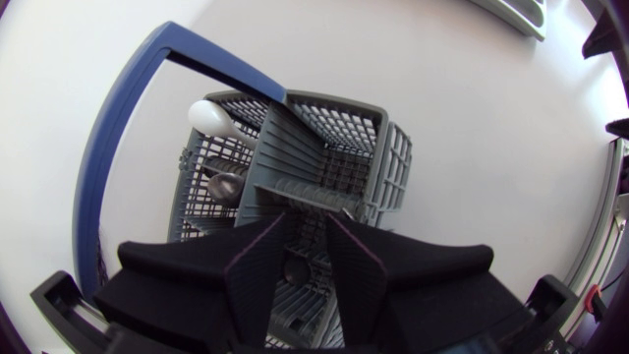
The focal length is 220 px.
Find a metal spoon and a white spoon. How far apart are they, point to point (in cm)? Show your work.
Metal spoon: at (227, 185), depth ≈ 15.2 cm
White spoon: at (216, 120), depth ≈ 16.5 cm
Difference across the image ≈ 5.2 cm
Depth difference = 16.5 - 15.2 = 1.3 cm
Straight-line distance = √(difference across the image² + depth difference²) = √(5.2² + 1.3²) = 5.4 cm
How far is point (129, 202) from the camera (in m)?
0.428
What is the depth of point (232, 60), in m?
0.091
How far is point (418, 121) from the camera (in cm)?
21.0
